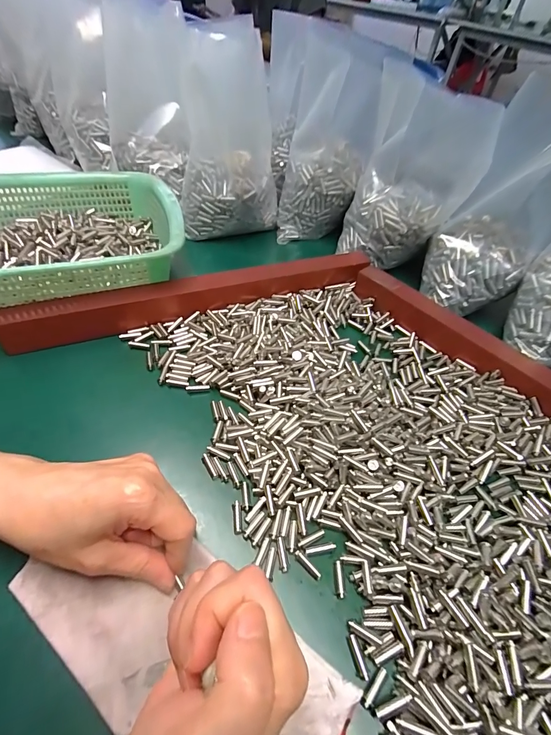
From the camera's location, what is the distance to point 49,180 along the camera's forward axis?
434mm

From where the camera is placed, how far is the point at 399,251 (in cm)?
43.6

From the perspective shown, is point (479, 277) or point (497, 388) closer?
point (497, 388)

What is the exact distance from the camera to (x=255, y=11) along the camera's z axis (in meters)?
1.402

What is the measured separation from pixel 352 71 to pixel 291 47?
0.535 feet

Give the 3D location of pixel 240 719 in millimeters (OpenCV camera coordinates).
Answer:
(-11, 107, 104)

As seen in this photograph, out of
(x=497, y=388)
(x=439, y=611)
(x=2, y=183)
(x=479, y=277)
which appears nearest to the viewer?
(x=439, y=611)

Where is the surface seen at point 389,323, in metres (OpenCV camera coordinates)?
(0.131, -0.051, 0.395)

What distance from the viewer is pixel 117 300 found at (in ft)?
1.114

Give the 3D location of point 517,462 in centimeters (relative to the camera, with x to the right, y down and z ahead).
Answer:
(20.4, 8.0, 28.9)

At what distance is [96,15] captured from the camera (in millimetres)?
484

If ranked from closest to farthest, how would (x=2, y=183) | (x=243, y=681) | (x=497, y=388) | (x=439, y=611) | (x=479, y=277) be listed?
(x=243, y=681)
(x=439, y=611)
(x=497, y=388)
(x=479, y=277)
(x=2, y=183)

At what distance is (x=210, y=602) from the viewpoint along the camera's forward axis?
0.136 meters

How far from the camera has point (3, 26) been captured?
23.59 inches

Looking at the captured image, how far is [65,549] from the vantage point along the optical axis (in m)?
0.182

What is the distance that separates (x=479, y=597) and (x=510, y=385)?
197 mm

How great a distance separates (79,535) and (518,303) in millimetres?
434

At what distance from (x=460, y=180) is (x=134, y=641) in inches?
19.91

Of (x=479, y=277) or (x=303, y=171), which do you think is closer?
(x=479, y=277)

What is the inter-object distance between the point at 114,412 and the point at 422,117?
448mm

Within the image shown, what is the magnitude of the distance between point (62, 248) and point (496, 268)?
0.456 m

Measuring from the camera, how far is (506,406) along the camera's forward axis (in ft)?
1.032

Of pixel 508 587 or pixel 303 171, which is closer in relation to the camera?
pixel 508 587
